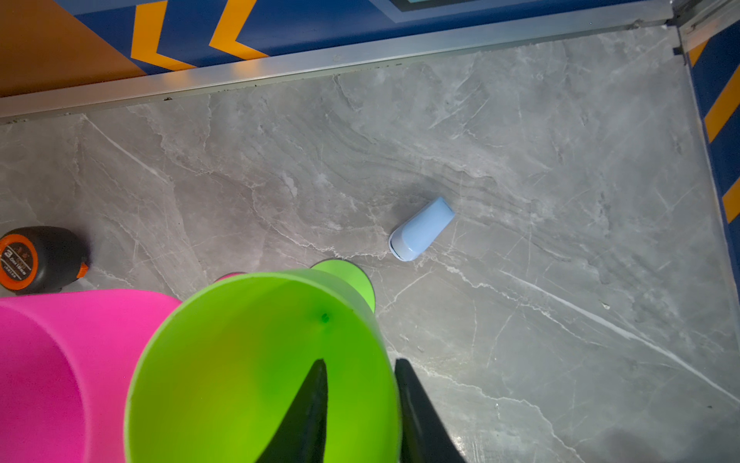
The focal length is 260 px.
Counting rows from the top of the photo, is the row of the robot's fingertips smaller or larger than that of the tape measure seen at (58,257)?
larger
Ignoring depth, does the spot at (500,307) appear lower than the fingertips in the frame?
no
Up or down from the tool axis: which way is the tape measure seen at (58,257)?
down
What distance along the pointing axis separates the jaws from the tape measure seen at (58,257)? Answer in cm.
12.7
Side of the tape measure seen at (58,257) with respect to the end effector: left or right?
left
